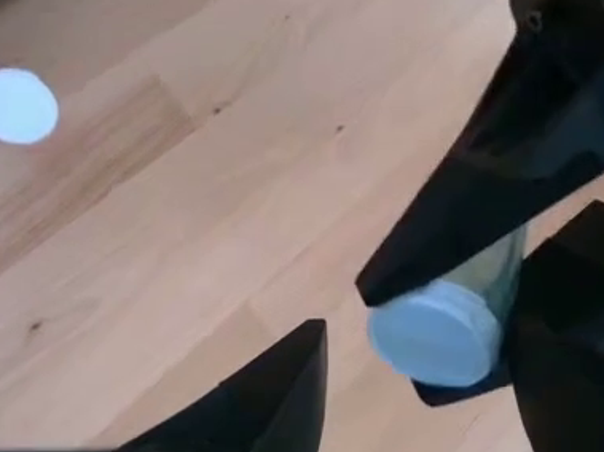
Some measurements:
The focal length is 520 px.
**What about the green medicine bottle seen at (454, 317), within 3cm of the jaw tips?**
yes

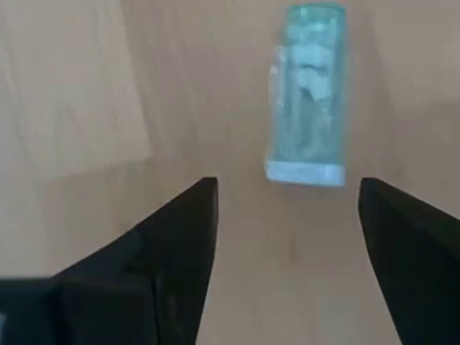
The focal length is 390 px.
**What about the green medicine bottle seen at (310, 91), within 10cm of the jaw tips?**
yes

